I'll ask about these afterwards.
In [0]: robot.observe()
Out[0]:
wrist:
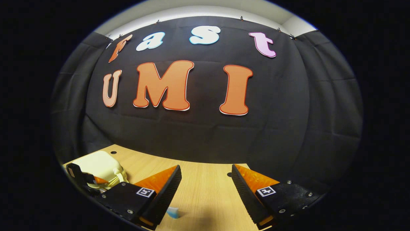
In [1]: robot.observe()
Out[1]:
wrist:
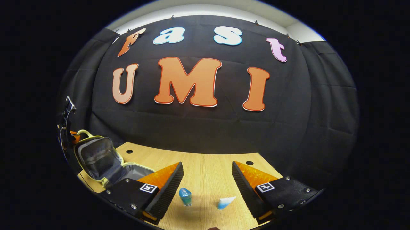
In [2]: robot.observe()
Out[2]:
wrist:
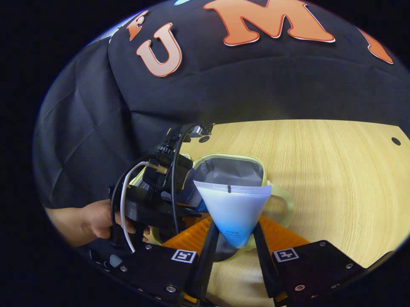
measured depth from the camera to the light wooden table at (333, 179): 21.9 centimetres
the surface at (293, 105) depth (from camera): 39.3 centimetres
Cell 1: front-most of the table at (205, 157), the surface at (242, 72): the surface at (242, 72)
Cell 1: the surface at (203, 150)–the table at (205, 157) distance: 6.1 centimetres
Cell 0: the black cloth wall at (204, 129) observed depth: 56.0 centimetres
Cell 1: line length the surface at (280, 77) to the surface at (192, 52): 58.7 centimetres
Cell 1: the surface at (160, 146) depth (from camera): 63.9 centimetres
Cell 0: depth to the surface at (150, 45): 48.8 centimetres
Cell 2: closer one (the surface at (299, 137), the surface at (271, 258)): the surface at (271, 258)
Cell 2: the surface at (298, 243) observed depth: 6.2 centimetres
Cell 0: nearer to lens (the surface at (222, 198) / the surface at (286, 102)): the surface at (222, 198)
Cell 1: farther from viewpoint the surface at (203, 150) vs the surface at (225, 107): the surface at (203, 150)
